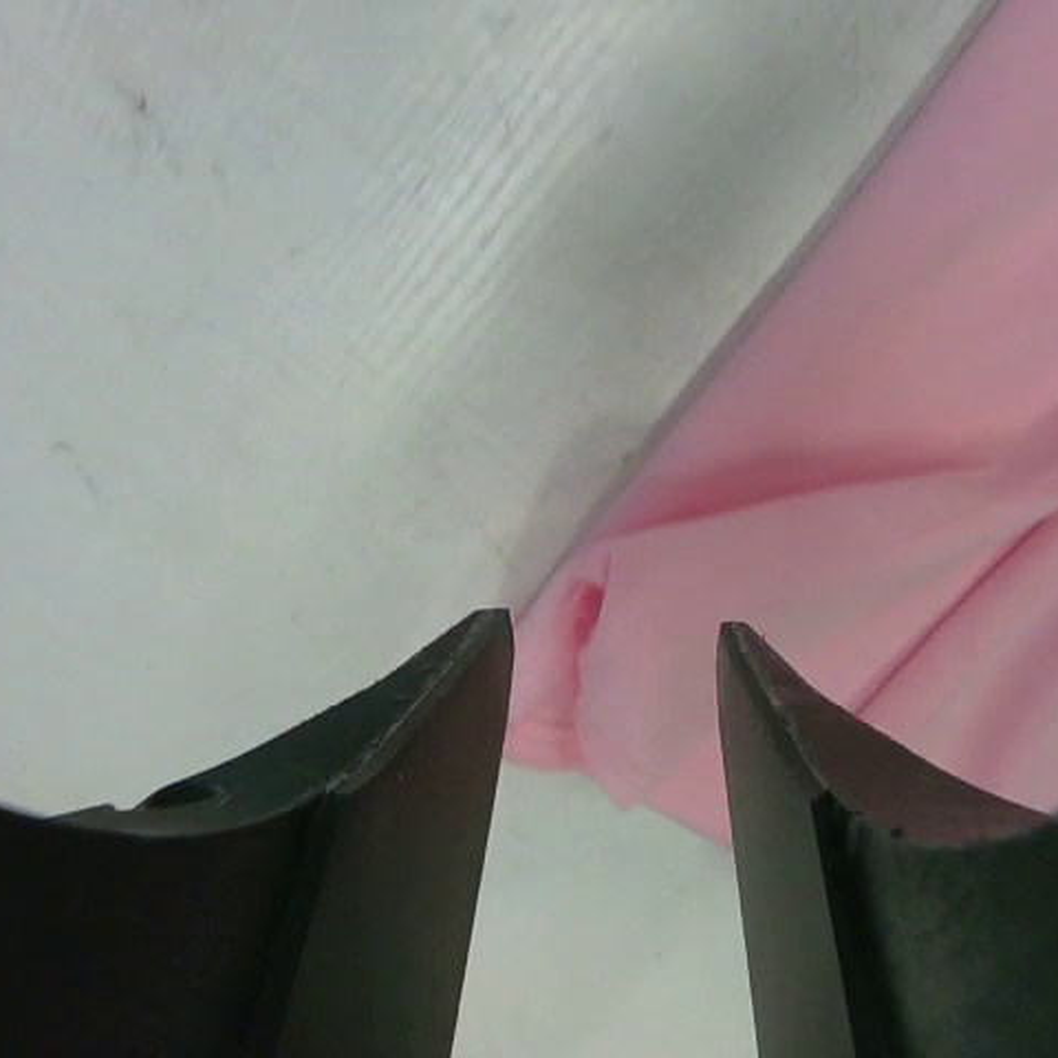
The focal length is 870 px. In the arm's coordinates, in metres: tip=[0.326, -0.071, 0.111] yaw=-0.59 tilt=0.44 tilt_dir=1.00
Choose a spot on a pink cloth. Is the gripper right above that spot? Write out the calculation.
Pink cloth: pixel (1012, 472)
Where the gripper would land: (631, 443)
Error right in the picture ≈ 0.107 m
Error up in the picture ≈ -0.008 m
Picture right, in the arm's axes = (cos(yaw), sin(yaw)) = (cos(-0.59), sin(-0.59)) = (0.831, -0.556)
Picture up, in the arm's axes = (-sin(yaw), cos(yaw)) = (0.556, 0.831)
Move = error right × picture right + error up × picture up = 0.107 × (0.831, -0.556) + (-0.008) × (0.556, 0.831) = (0.084, -0.066) m
Goal = tip + move = (0.326, -0.071) + (0.084, -0.066) = (0.410, -0.137) m
Length of the move = √(0.084² + (-0.066)²) = 0.107 m
Lined up (within 0.02 m)? 0.107 ≥ 0.02, so no
